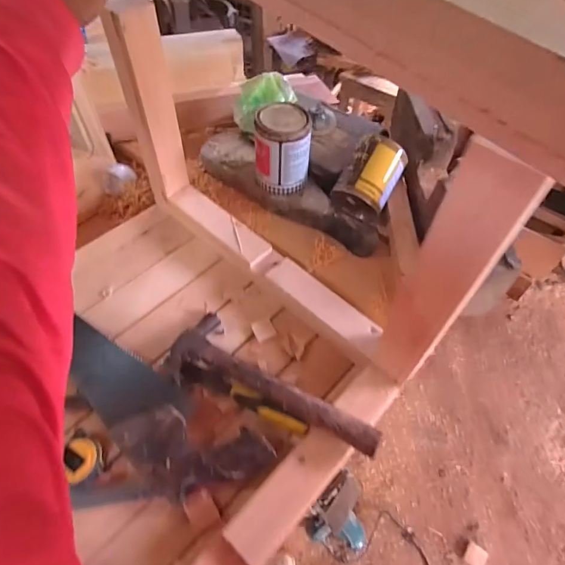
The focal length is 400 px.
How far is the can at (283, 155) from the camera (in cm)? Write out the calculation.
Opposite edges: (282, 102), (282, 196)
True size ≈ 17.8 cm
Size in pixels = 196 − 102 = 94 px
Distance = focal length × true size / size in pixels = 400 × 17.8 / 94 = 75.7 cm
